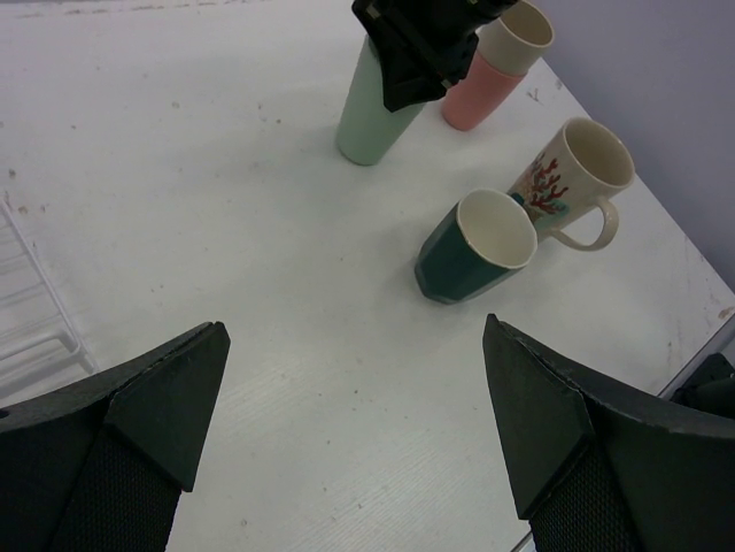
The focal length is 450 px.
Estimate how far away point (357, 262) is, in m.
0.46
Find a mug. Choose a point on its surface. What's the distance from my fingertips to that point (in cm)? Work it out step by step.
Where the fingertips would meet: pixel (349, 353), depth ≈ 14.8 cm
Mug: pixel (484, 242), depth ≈ 40.1 cm
Forward = object depth - fingertip depth = 40.1 - 14.8 = 25.3 cm
Right of the fingertips ≈ 10.6 cm
Down from the fingertips ≈ -5.8 cm
Distance = √(forward² + right² + down²) = √(25.3² + 10.6² + (-5.8)²) = 28.0 cm
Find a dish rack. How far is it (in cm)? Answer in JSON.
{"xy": [44, 353], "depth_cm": 33.1}
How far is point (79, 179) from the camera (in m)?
0.40
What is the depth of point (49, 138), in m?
0.40
